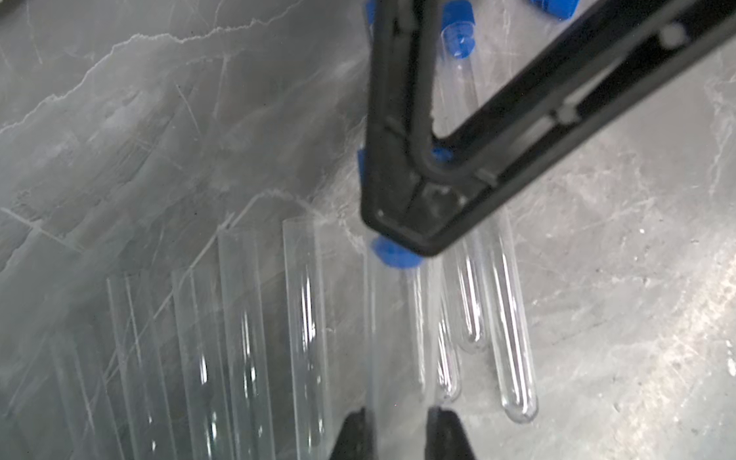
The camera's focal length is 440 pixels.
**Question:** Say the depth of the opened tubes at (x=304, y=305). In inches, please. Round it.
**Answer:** roughly 8 inches

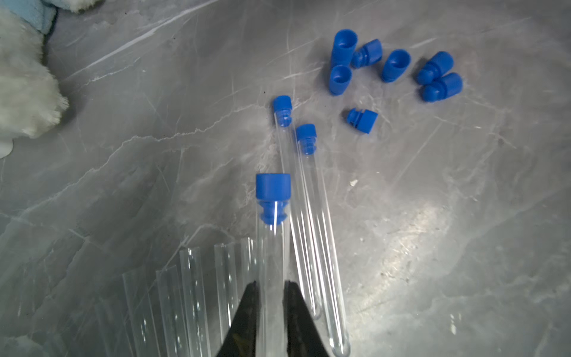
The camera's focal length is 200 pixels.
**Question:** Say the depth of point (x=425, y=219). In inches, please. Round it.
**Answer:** roughly 6 inches

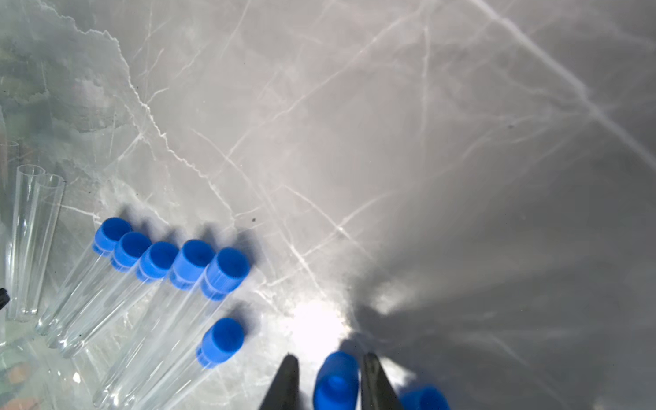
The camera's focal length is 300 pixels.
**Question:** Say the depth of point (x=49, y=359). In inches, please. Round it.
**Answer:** roughly 10 inches

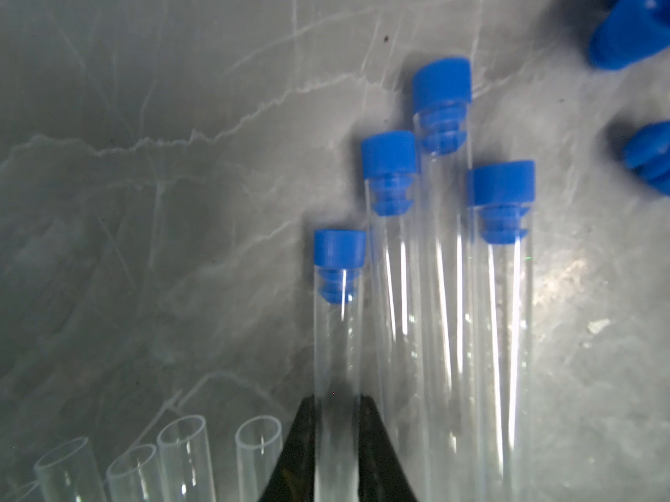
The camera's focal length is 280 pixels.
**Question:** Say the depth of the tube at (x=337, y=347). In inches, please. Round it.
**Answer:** roughly 4 inches

